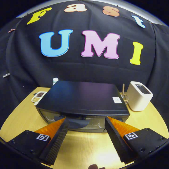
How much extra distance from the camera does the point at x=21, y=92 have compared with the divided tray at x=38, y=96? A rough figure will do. 22 cm
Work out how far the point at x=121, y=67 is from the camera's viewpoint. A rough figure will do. 75 cm
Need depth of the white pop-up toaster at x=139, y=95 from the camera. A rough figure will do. 37 cm
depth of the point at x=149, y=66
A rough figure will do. 72 cm
